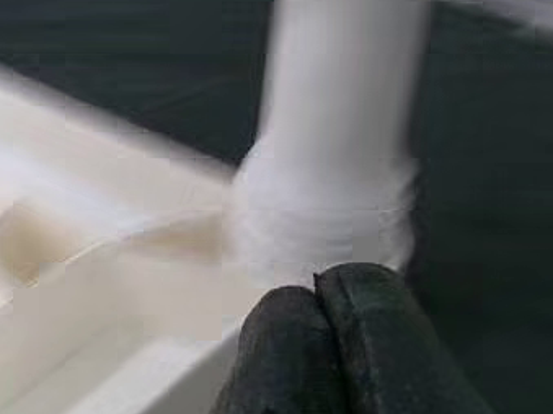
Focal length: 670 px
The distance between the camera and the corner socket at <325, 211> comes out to 0.17 m.
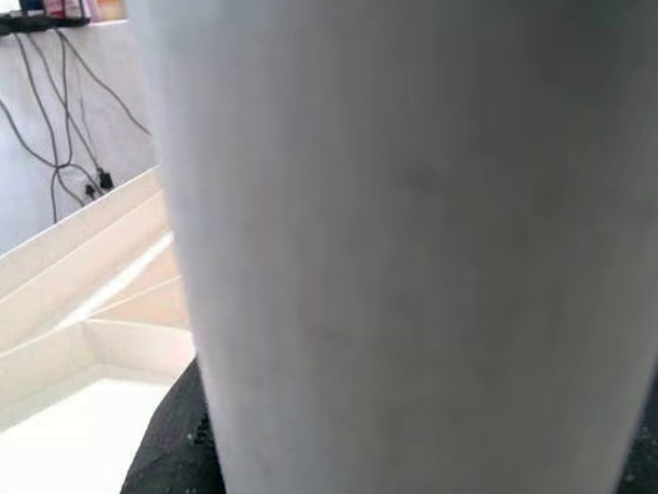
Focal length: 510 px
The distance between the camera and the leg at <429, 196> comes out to 0.04 m.
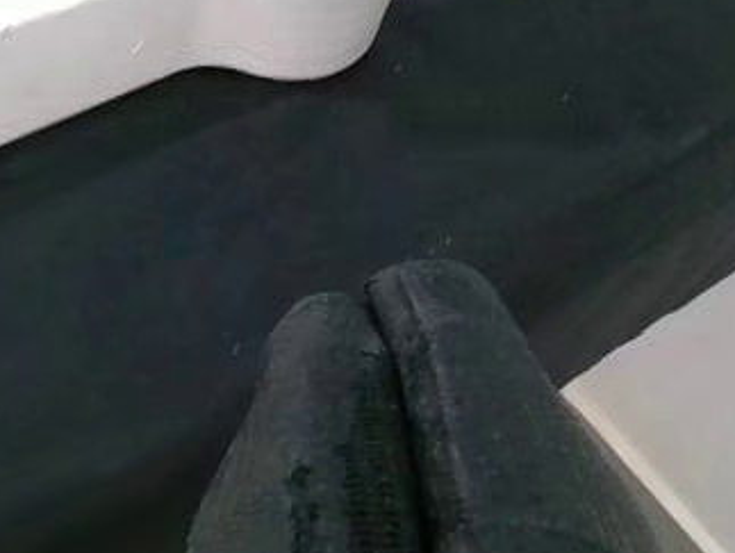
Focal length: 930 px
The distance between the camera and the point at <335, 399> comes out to 0.07 m.
